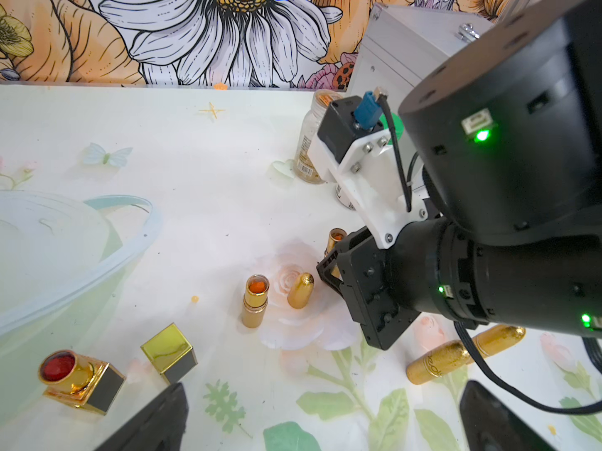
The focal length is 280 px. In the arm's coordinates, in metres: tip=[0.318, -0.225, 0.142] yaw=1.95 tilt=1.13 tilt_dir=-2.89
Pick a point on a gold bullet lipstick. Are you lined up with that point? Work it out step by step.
Gold bullet lipstick: pixel (82, 379)
Spot straight below the gripper: (277, 433)
Offset right in the picture ≈ -0.115 m
Offset up in the picture ≈ 0.019 m
Picture right, in the arm's axes = (cos(yaw), sin(yaw)) = (cos(1.95), sin(1.95)) = (-0.370, 0.929)
Picture up, in the arm's axes = (-sin(yaw), cos(yaw)) = (-0.929, -0.370)
Move = offset right × picture right + offset up × picture up = -0.115 × (-0.370, 0.929) + 0.019 × (-0.929, -0.370) = (0.025, -0.114) m
Target = tip + move = (0.318, -0.225) + (0.025, -0.114) = (0.343, -0.339) m
Length of the move = √(0.025² + (-0.114)²) = 0.117 m
Lined up (within 0.02 m)? 0.117 ≥ 0.02, so no
